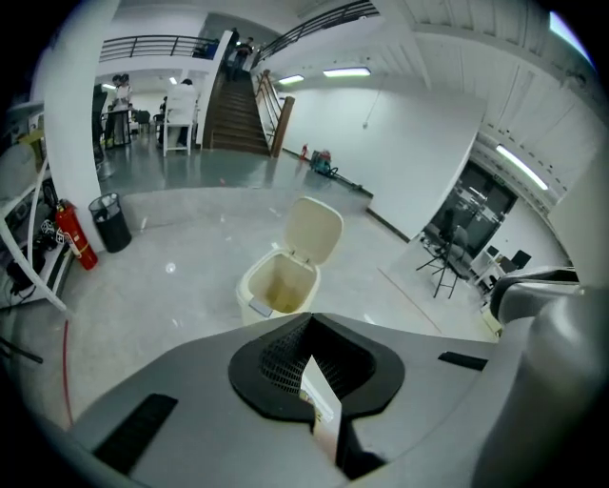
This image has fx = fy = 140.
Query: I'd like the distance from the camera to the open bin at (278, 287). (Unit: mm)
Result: 688 mm
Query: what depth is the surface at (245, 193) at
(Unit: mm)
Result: 1151 mm
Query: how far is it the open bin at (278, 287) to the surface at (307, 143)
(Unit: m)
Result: 4.135 m
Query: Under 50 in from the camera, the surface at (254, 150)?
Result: no
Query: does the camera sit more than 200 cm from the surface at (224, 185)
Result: no
